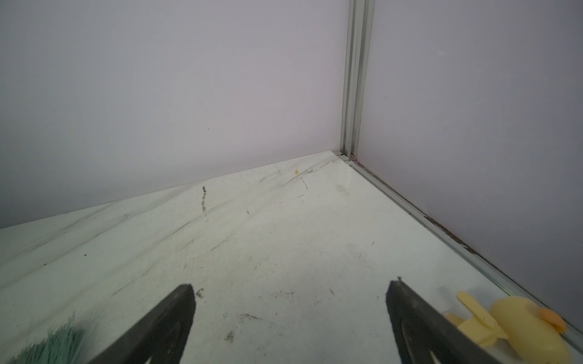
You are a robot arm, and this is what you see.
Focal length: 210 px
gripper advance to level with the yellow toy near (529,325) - 0.022 m
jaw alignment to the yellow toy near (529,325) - Right by 0.175 m, down by 0.068 m
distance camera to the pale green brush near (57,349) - 0.173 m
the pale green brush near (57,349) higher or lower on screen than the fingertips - Lower
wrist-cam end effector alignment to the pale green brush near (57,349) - Left by 0.193 m, down by 0.113 m
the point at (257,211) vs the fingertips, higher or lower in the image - Higher
